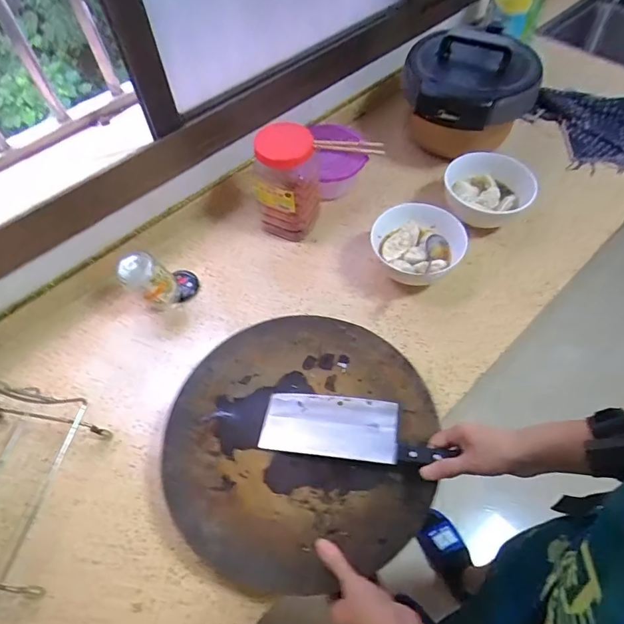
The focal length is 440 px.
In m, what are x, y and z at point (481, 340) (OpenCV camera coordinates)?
(0.278, 0.048, 0.731)

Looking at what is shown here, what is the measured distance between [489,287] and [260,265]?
415 mm

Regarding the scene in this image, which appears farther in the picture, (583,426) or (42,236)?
(42,236)

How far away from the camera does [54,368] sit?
0.730 metres

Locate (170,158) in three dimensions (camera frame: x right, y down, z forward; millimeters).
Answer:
(-260, -283, 820)

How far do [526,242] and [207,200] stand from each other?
2.064ft

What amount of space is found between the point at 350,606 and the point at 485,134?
847 mm

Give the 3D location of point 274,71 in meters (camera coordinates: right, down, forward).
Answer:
(-0.073, -0.465, 0.860)

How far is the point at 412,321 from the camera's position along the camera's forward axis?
748mm

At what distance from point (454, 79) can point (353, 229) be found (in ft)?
1.136

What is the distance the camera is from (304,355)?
26.60 inches

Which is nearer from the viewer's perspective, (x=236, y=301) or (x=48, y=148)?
(x=236, y=301)

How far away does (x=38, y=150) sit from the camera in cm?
90.4

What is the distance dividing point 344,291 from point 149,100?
447mm

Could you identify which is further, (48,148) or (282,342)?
(48,148)

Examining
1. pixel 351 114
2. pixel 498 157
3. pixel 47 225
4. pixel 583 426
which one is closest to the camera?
pixel 583 426

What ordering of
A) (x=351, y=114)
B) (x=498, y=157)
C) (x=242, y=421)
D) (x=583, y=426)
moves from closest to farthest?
(x=583, y=426) < (x=242, y=421) < (x=498, y=157) < (x=351, y=114)

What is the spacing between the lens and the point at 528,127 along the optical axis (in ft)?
3.345

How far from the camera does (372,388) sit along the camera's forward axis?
0.649m

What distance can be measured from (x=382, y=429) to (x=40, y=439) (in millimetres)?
501

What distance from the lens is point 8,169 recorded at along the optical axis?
0.868 metres

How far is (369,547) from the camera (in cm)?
53.3

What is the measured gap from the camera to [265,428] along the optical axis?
1.999ft
